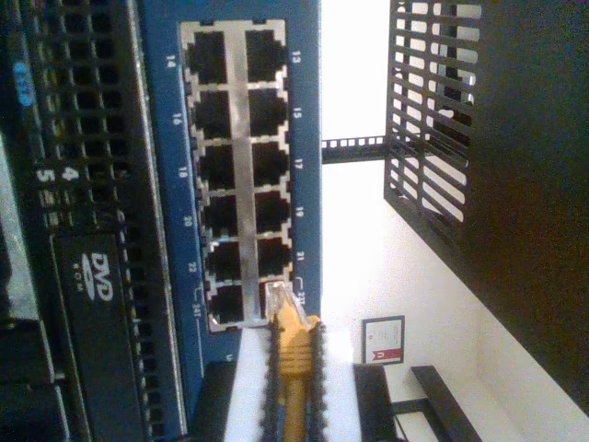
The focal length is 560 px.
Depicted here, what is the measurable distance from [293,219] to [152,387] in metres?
0.062

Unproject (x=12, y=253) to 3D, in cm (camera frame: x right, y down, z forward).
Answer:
(-6.8, 0.8, 13.4)

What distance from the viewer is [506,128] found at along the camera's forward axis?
350 millimetres

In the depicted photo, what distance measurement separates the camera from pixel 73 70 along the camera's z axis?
0.411 ft

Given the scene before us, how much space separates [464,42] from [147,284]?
12.87 inches

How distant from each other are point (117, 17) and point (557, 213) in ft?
0.851

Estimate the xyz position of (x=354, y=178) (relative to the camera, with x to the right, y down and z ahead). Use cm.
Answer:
(35.4, -27.1, 370.6)

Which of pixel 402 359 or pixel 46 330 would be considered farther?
pixel 402 359

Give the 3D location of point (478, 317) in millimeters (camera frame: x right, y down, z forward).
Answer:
(1433, 796, 4568)

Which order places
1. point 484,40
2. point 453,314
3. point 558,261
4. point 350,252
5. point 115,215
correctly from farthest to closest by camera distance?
1. point 453,314
2. point 350,252
3. point 484,40
4. point 558,261
5. point 115,215

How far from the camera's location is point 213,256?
15.9cm

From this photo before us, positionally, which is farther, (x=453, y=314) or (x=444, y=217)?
(x=453, y=314)

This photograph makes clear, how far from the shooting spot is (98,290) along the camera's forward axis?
5.68 inches

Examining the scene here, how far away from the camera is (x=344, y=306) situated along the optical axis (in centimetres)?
416.9

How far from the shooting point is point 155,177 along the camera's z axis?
0.468 ft

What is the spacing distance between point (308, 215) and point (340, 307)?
4.068 meters

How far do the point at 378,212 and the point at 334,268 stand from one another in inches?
20.23

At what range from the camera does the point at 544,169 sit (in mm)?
315

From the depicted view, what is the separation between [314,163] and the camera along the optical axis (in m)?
0.154

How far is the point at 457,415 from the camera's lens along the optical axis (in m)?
4.177

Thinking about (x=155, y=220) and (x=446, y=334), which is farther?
(x=446, y=334)

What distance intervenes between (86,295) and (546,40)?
26.9 cm

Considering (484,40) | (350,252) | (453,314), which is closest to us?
(484,40)
